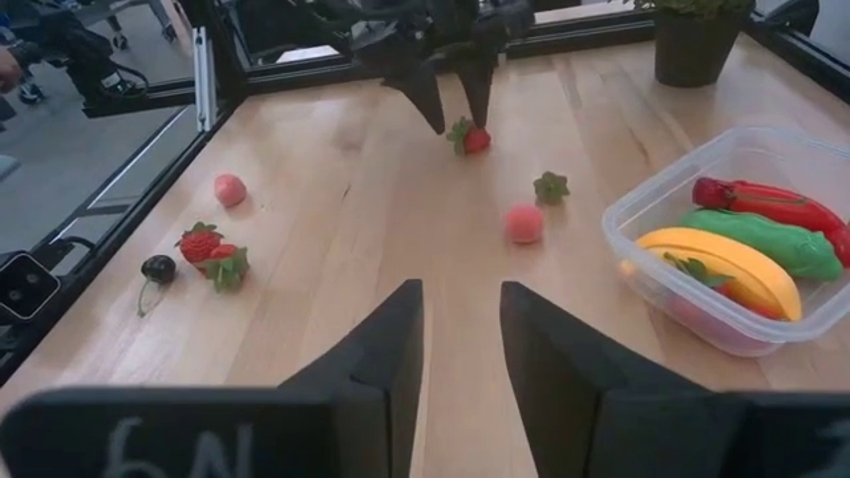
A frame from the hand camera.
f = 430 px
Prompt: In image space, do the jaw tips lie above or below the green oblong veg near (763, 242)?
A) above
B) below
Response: B)

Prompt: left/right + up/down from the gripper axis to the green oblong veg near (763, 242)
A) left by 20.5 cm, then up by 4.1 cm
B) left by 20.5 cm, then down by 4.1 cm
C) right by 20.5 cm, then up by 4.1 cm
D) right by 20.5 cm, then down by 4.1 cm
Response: D)

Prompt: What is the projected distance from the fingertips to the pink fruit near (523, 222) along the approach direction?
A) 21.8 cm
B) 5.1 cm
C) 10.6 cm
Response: A)

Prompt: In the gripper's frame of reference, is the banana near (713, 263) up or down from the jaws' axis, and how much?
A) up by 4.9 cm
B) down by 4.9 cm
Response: B)

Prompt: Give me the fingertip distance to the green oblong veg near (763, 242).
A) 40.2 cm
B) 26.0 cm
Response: B)

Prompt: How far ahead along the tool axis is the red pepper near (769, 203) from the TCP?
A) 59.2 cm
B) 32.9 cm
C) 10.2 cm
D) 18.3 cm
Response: D)

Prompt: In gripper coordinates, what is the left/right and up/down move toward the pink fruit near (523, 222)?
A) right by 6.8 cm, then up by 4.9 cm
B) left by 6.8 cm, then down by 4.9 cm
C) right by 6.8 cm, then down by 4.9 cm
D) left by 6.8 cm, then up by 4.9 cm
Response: C)

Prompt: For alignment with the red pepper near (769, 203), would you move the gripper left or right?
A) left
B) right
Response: B)

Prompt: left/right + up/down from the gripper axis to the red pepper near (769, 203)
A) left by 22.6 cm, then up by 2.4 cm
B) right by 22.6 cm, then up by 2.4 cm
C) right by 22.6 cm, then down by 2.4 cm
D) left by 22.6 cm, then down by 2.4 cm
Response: C)

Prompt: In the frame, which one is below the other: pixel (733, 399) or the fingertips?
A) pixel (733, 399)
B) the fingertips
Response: A)

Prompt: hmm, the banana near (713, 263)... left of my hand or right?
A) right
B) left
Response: A)

